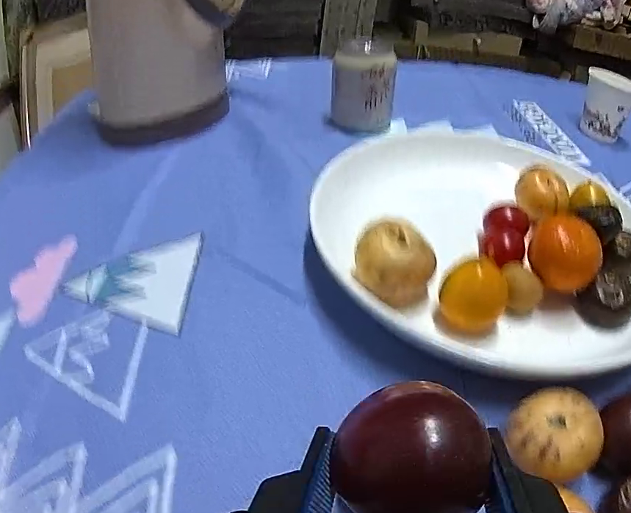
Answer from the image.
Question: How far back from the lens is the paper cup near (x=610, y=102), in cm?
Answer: It's about 44.6 centimetres away.

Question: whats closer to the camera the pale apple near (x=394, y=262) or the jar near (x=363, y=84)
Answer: Going with the pale apple.

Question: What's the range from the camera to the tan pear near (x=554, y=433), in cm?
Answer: Somewhere near 16.1 centimetres.

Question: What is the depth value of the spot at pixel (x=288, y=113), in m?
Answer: Looks like 0.497 metres.

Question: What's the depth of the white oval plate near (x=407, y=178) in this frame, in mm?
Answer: Roughly 354 millimetres.

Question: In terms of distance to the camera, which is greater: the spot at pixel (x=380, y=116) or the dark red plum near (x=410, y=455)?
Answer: The spot at pixel (x=380, y=116), I'd say.

